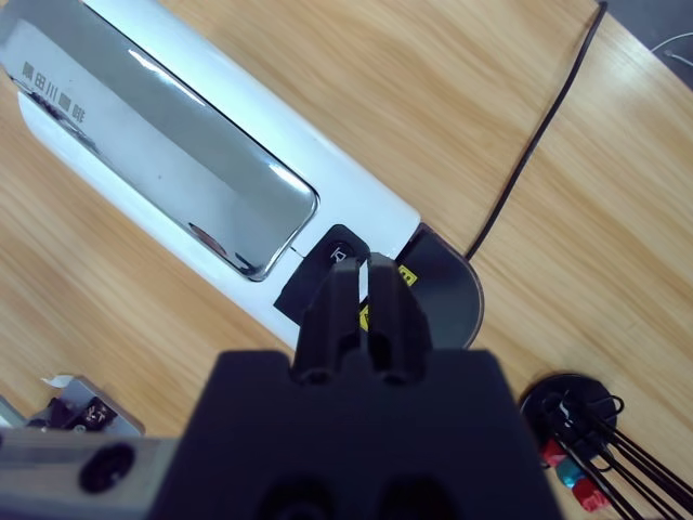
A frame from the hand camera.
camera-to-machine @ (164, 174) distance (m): 0.14
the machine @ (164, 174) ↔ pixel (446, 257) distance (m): 0.15
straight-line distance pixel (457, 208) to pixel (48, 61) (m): 0.32
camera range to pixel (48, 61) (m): 0.14
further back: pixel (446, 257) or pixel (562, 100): pixel (562, 100)
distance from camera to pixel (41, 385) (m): 0.39
